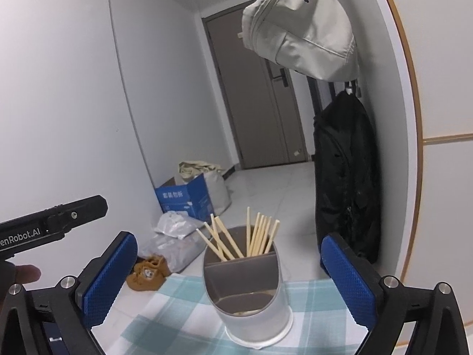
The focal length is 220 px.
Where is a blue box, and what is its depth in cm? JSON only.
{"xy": [191, 198], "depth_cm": 142.0}
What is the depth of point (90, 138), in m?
1.067
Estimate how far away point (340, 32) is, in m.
0.278
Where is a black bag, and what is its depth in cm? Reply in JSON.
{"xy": [347, 178], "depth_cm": 38.4}
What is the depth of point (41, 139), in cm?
78.3
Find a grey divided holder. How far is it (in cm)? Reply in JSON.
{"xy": [245, 289], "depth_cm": 29.7}
